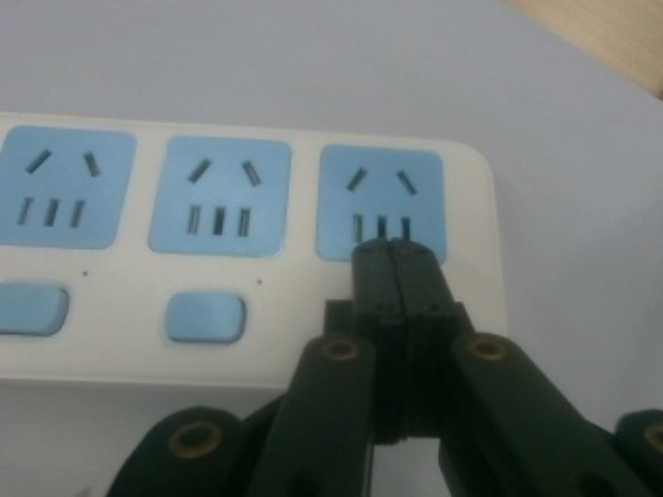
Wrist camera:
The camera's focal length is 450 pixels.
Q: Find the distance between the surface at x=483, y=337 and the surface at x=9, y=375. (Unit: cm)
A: 10.3 cm
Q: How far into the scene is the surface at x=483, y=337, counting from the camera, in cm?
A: 7.4 cm
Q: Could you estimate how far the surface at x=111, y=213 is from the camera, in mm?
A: 117 mm
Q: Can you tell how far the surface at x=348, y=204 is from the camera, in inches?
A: 4.7 in
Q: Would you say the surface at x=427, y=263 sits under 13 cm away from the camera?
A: yes
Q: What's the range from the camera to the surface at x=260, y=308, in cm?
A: 11.0 cm
